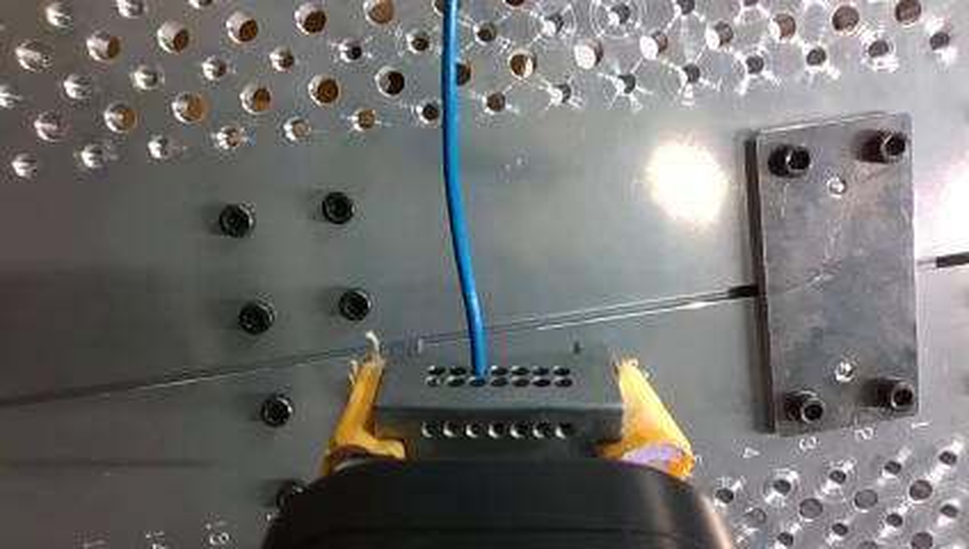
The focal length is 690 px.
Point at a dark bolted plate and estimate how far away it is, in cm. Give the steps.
Location: (839, 268)
Edges: (827, 119), (840, 426)
Apparent size = sqrt((840 - 827)**2 + (426 - 119)**2) = 307 px
Actual size ~ 10.0 cm
Depth = focal length * actual size / apparent size = 690 * 10.0 / 307 = 22.5 cm
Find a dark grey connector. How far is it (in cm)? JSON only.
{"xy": [497, 396], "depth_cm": 11.3}
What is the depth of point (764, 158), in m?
0.21
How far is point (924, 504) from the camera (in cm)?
24.3
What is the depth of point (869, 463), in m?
0.24
